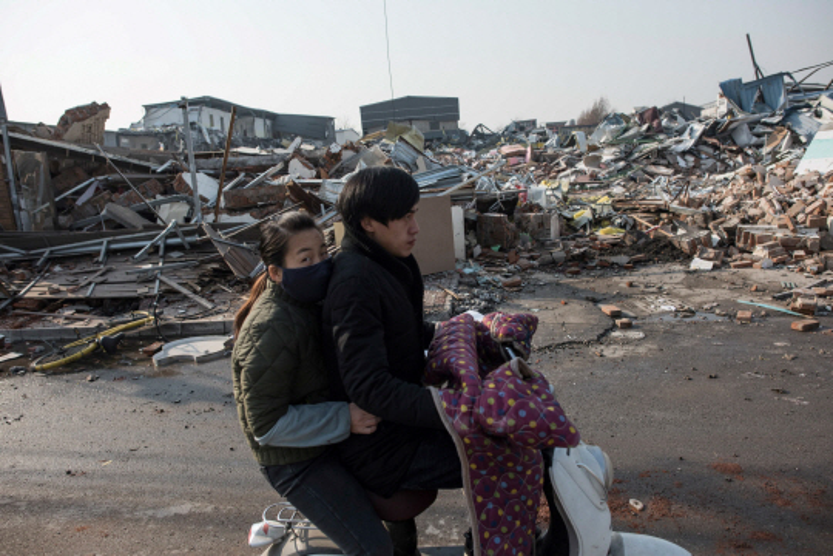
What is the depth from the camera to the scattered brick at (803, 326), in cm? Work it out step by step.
Edges: (790, 325), (819, 325)
Physical size parallel to the image plane ≈ 34.2 cm
Apparent size = 819 - 790 = 29 px
Focal length ≈ 520 px
Distance = focal length * physical size / apparent size = 520 * 34.2 / 29 = 613.2 cm
